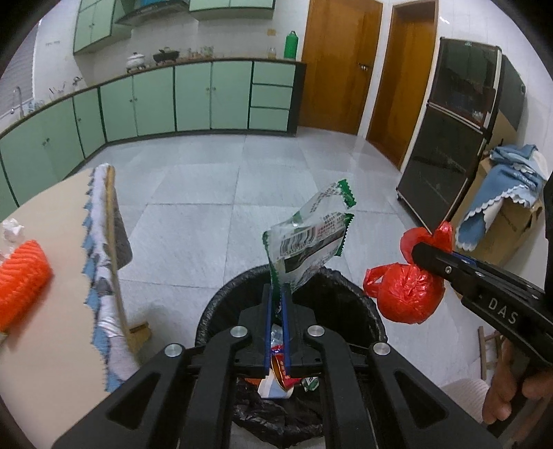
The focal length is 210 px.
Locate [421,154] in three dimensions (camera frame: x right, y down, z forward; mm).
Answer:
(863, -476, 976)

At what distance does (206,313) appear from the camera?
0.341 metres

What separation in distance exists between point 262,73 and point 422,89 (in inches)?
60.78

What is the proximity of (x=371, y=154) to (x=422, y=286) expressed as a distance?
212.8 centimetres

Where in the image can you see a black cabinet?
(449, 145)

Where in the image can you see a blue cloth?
(494, 185)

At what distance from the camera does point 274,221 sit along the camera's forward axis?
986mm

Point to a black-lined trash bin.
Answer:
(346,287)

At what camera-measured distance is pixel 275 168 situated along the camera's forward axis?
4.481 ft

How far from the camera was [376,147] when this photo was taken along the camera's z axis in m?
2.123

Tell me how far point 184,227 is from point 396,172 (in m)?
1.788

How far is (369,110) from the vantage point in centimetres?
205.6

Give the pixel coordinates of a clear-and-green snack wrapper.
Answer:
[308,238]

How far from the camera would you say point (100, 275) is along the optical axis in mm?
132

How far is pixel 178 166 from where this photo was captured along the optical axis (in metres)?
1.308

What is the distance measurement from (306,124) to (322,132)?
252 millimetres

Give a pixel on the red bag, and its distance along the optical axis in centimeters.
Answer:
(408, 294), 13.9 centimeters

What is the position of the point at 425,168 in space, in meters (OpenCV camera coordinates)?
(0.865, -0.390, 0.966)

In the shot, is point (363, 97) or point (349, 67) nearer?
point (349, 67)

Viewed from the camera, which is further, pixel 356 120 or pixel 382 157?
pixel 356 120

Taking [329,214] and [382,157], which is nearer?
[329,214]

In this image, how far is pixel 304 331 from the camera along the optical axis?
0.259 ft

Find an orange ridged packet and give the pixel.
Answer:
(21,276)
